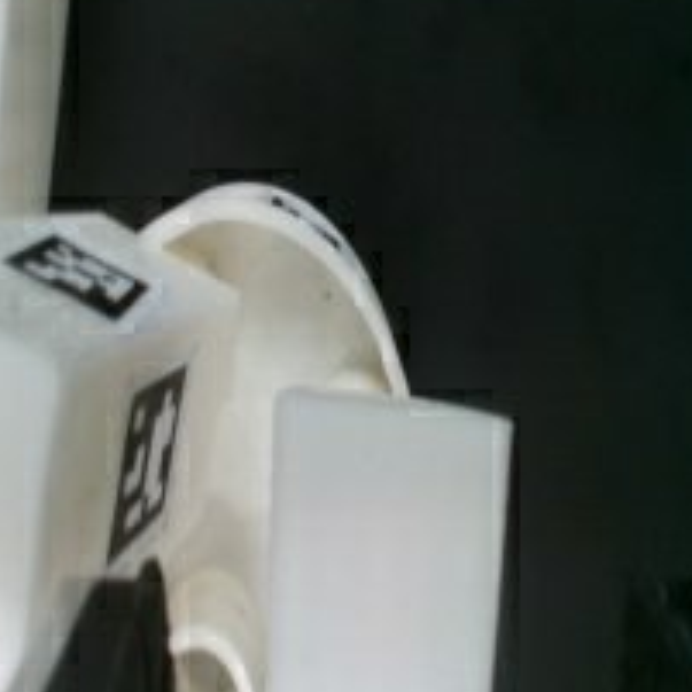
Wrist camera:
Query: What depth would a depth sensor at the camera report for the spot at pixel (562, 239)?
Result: approx. 168 mm
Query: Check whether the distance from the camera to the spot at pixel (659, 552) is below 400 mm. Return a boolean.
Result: true
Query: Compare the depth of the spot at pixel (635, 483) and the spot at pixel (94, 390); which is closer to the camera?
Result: the spot at pixel (94, 390)
